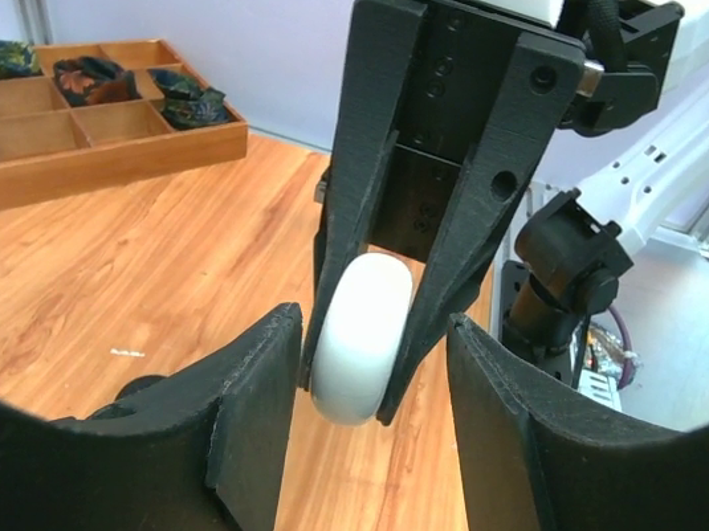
> farther from camera: point (19, 417) than point (616, 164)?
no
> farther from camera: point (4, 391) than point (288, 1)?
no
> farther from camera: point (636, 290) than point (514, 58)?
yes
> Where along the depth axis is point (126, 102), counting from the camera in inches?
It's roughly 23.9 inches from the lens.
